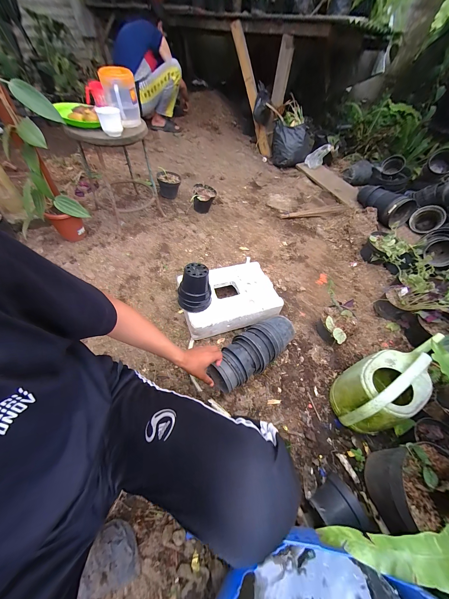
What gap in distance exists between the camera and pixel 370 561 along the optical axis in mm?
303

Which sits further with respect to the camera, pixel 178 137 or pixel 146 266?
pixel 178 137

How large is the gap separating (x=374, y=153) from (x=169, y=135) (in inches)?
81.55

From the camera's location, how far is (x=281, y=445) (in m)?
0.257

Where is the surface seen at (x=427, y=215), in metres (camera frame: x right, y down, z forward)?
(1.325, -0.550, 1.359)

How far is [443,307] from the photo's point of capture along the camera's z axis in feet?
2.775

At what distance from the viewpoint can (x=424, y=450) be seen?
562 millimetres

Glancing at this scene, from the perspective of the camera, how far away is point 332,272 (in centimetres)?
120.3

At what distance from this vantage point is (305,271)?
3.799 ft

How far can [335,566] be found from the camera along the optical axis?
460 millimetres

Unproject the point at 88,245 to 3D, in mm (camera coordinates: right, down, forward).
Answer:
(-676, -268, 1037)

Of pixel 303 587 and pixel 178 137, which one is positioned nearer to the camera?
pixel 303 587

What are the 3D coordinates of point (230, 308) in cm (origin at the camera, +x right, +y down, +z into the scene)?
(2.6, 3.6, 81.9)

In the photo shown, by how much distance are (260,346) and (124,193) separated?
1.289 m

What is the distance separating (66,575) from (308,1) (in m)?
2.674

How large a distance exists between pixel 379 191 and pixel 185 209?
126.5 centimetres

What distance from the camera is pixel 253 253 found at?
1.206m

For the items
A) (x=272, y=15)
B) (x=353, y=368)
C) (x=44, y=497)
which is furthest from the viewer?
(x=272, y=15)

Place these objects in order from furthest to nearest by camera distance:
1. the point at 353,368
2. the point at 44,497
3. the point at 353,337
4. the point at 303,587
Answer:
the point at 353,337 → the point at 353,368 → the point at 303,587 → the point at 44,497

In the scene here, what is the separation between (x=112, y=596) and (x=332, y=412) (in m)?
0.752

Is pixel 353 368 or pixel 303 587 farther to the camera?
pixel 353 368

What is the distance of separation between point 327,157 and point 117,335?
2.105 m

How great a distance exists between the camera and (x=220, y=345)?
85.8 cm
